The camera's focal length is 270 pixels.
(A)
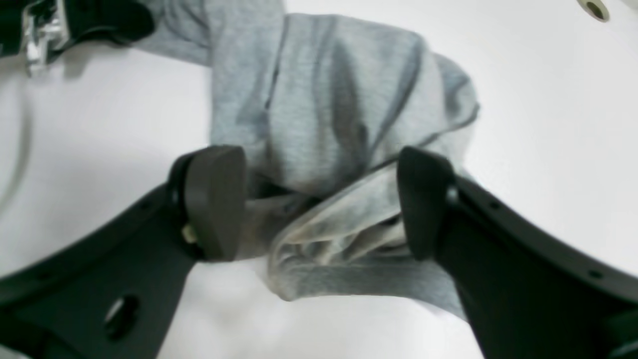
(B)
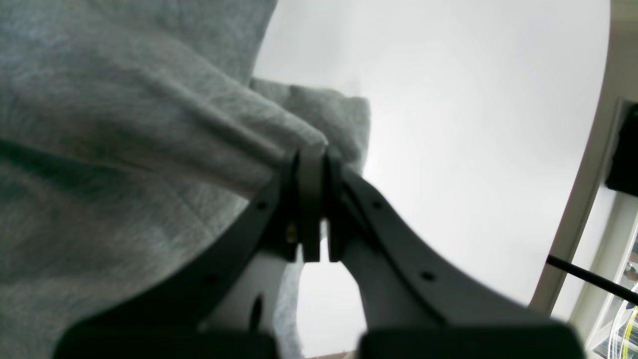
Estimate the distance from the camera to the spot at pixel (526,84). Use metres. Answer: ~0.268m.
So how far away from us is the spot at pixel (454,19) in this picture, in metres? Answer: ~0.214m.
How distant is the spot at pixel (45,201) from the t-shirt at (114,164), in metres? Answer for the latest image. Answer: ~0.038m.
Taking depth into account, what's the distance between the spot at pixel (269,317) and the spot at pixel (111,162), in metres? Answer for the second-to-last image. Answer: ~0.177m.
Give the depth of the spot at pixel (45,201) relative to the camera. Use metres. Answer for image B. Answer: ~0.131m.
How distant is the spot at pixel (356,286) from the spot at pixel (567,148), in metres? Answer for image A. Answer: ~0.274m.
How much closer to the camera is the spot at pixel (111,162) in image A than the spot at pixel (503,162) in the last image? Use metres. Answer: 0.064m.
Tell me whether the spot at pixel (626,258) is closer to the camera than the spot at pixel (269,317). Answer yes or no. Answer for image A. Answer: No.
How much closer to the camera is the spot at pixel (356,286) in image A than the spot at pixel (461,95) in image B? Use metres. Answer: 0.041m.
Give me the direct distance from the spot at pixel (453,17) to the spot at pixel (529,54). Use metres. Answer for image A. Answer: ~0.101m.
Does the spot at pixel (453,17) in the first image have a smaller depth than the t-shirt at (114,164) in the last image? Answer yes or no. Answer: No.
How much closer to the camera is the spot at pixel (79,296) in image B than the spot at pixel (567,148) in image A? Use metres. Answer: 0.142m.
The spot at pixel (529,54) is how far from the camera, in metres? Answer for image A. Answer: ~0.325m.
